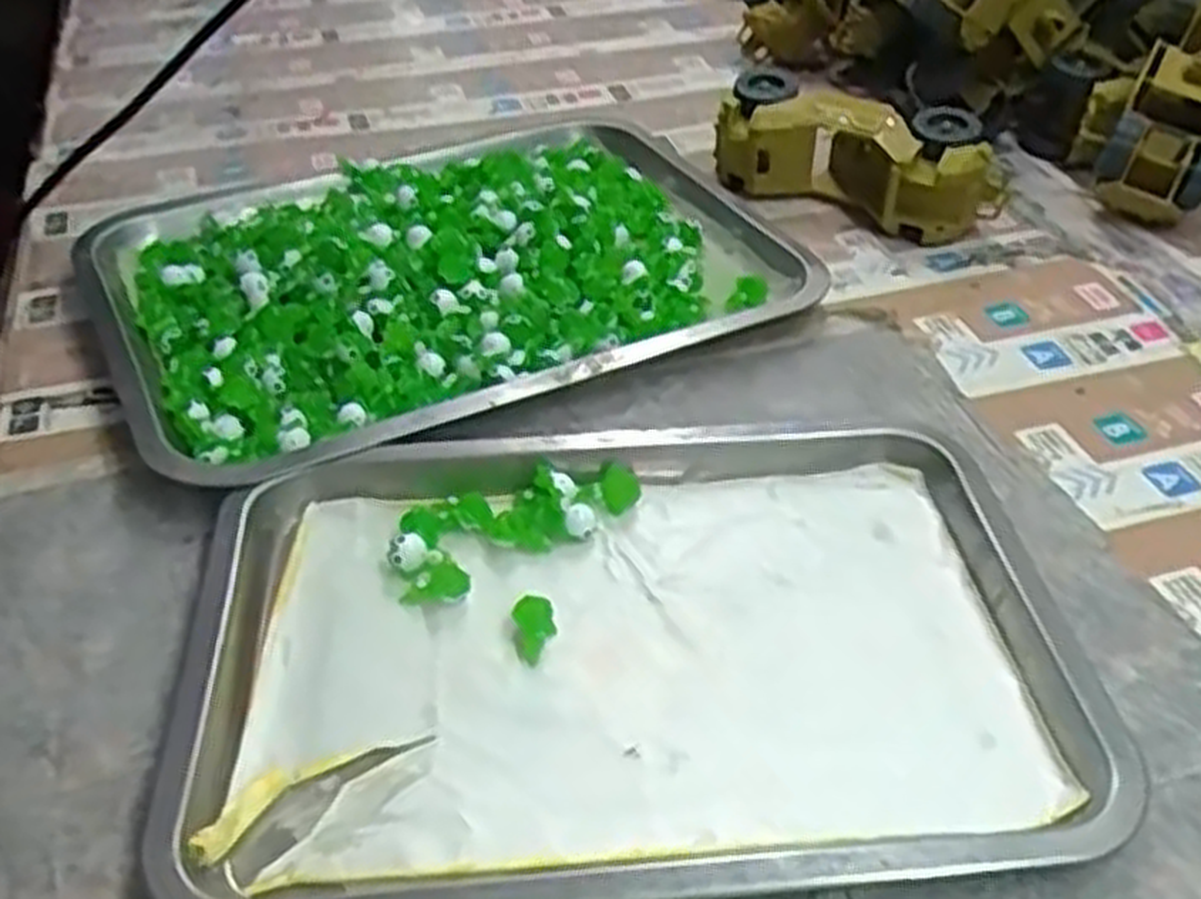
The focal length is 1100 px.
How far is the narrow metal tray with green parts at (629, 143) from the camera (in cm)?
60.1
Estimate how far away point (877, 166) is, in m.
0.63
